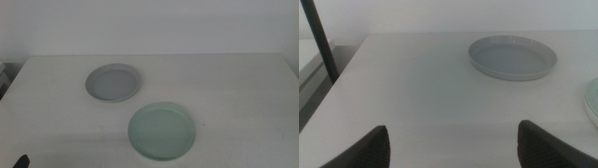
[request] Check: the dark pole at (320, 42) nearer than 86 centimetres to camera? Answer yes or no.
[reply] yes
[request] Tell me which of pixel (482, 8) and the grey bowl at (512, 57) sits nearer to the lens. Answer in a sentence.
[reply] Of pixel (482, 8) and the grey bowl at (512, 57), the shallower in depth is the grey bowl at (512, 57).
[request] At what distance from the camera does pixel (588, 160) appear? Answer in a sentence.
[reply] From the viewpoint of this photo, pixel (588, 160) is 7.5 centimetres away.
[request] In this image, which is closer: pixel (434, 20) or pixel (378, 124)? Answer in a sentence.
[reply] Checking pixel (434, 20) against pixel (378, 124), the one with less depth is pixel (378, 124).
[request] Would you say pixel (589, 23) sits under 100 centimetres away from the camera? Answer yes or no.
[reply] yes
[request] From the camera's point of view, is pixel (324, 153) more than 20 centimetres away? Answer yes or no.
[reply] yes
[request] Is pixel (543, 58) in excess of 110 centimetres from the lens? Answer yes or no.
[reply] no
